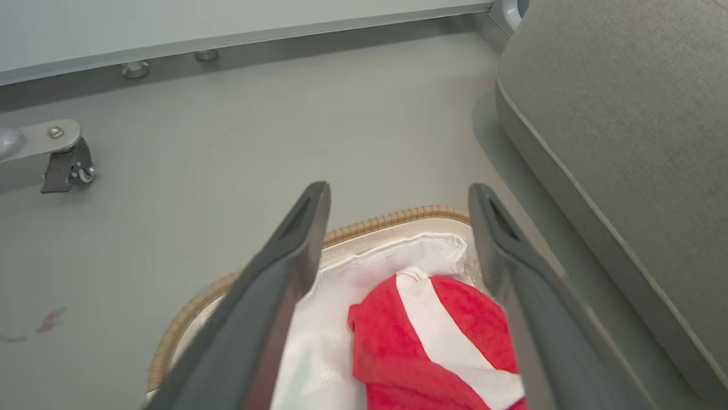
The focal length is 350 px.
- Where along the depth axis is the spot at pixel [373, 322], counting from the camera? (Unit: inches) Round it. Just the number.
= 13
- what is distance of the spot at pixel [92, 242] to the camera
(Unit: inches) Round it. Just the number.
= 17
- How far away from the viewer does the spot at pixel [466, 404] sit? (Unit: inches) Round it. Just the number.
= 10
- Any idea how far the spot at pixel [466, 404] is from the spot at pixel [390, 47]? (Unit: inches) Round it. Just the number.
= 24
